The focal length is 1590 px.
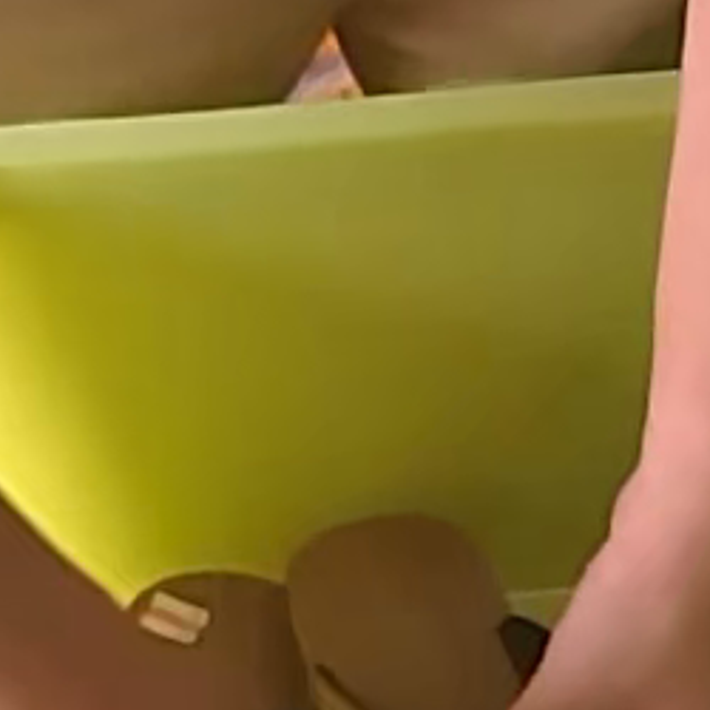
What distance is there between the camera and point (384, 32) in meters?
0.629

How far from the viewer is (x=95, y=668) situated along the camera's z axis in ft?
1.293

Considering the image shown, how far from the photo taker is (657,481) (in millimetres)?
448

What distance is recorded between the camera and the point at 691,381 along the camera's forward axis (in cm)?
44.0

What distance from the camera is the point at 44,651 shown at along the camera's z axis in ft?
1.267

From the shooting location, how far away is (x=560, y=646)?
0.465 m

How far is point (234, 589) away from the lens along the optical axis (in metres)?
0.624

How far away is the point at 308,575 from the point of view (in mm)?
598

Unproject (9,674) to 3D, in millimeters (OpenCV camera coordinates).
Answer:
(-81, 76, 383)

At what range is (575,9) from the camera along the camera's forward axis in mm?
623

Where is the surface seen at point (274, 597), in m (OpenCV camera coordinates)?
(-0.031, 0.094, 0.621)

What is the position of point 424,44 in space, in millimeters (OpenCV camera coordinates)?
(28, -121, 632)
